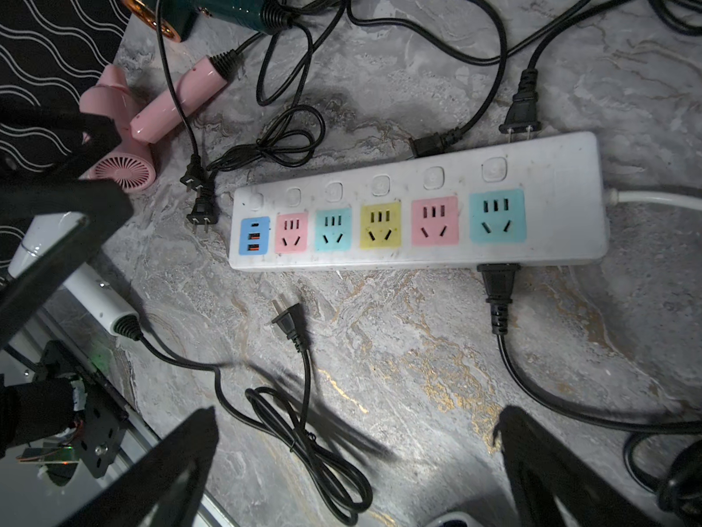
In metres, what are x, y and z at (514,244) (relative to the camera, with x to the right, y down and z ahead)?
(0.109, -0.012, 0.192)

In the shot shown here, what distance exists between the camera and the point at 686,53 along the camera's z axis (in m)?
0.191

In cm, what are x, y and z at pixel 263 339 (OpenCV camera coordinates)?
(-8.7, 7.0, 29.7)

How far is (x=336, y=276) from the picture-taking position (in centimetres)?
27.5

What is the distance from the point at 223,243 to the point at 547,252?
308mm

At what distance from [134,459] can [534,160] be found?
0.481 metres

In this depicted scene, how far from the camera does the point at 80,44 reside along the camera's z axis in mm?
498

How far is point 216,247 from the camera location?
34.0 centimetres

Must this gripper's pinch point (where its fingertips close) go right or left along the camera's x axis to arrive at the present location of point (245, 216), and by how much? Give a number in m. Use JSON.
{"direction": "left", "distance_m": 0.106}

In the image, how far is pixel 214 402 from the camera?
12.29 inches

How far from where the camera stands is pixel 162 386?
34.4 cm

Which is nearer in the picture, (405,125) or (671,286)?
(671,286)

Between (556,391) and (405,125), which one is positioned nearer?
(556,391)

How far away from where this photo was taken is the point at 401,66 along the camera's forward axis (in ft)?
0.906

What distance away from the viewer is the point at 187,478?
0.084 metres

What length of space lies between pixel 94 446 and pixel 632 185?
0.569 metres

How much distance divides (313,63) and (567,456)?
0.363 m

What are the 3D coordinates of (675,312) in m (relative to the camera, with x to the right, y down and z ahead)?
(0.203, 0.028, 0.177)

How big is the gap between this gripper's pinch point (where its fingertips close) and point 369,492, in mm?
154

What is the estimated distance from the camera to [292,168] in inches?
12.26

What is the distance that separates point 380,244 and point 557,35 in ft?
0.687

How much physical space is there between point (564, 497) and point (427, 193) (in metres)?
0.182

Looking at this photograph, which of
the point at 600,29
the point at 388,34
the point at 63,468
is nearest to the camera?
the point at 600,29

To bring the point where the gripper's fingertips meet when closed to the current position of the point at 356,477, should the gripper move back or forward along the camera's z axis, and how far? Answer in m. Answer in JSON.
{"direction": "forward", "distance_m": 0.118}

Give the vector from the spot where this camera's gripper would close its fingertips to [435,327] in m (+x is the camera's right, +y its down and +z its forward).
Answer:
(0.063, -0.002, 0.138)

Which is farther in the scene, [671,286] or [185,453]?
[671,286]

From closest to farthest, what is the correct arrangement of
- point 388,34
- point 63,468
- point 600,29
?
1. point 600,29
2. point 388,34
3. point 63,468
